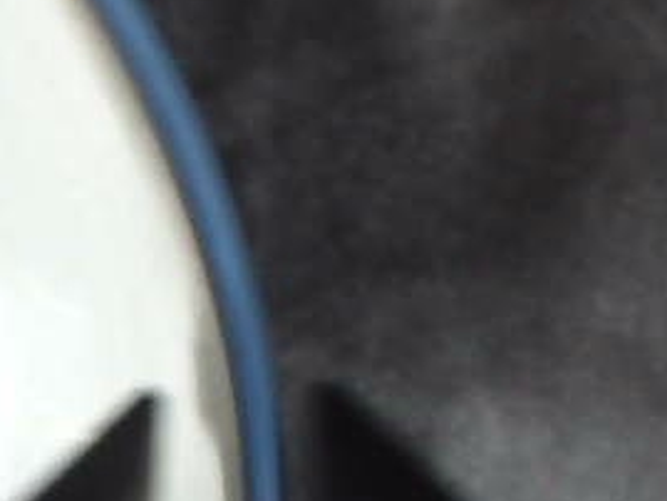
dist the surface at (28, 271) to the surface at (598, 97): 8.1 centimetres
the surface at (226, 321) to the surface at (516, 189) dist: 3.8 centimetres
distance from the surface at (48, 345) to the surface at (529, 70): 7.8 centimetres
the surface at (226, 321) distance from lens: 13.6 centimetres
